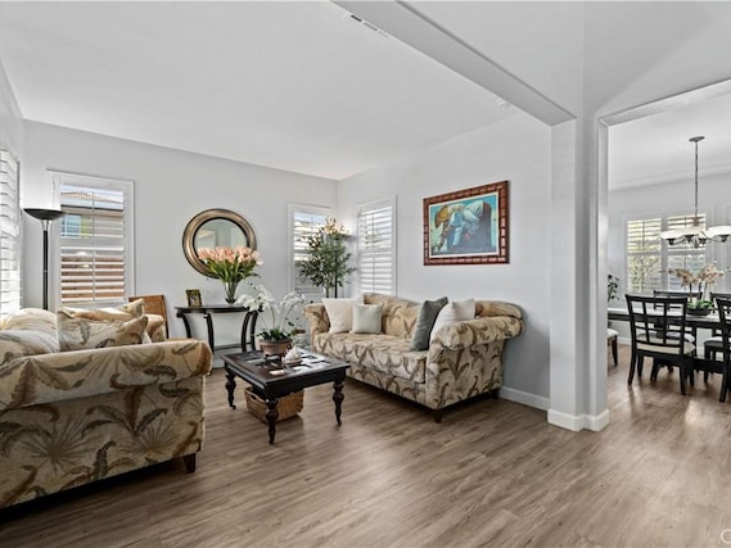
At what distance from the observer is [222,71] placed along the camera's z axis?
116 inches

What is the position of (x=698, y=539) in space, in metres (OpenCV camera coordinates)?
(1.49, 1.19, 1.70)

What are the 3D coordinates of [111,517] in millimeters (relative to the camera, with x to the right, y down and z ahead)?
(-1244, 1198, 1962)

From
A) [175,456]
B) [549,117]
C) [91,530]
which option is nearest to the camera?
[91,530]

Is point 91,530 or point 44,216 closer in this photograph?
point 91,530

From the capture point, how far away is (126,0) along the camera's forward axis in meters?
2.23

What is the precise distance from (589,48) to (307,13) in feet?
6.75

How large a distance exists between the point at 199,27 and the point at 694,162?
5998 millimetres

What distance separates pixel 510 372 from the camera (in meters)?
3.61

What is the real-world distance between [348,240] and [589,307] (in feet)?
11.9

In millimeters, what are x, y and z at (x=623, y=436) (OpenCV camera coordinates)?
(1871, 1179, 2754)

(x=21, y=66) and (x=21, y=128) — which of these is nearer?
(x=21, y=66)

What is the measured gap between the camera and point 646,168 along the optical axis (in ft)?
17.6

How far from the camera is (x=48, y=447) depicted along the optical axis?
1.93 m

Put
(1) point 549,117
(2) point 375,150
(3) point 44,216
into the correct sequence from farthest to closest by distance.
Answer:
(2) point 375,150
(3) point 44,216
(1) point 549,117

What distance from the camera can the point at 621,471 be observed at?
89.8 inches

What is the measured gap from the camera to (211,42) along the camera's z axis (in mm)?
2599

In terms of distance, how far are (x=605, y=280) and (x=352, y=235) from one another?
356cm

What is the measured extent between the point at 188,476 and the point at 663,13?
4.08m

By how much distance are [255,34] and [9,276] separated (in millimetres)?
2816

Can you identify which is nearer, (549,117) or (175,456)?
(175,456)

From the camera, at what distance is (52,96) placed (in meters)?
3.42

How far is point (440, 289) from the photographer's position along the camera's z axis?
439 cm
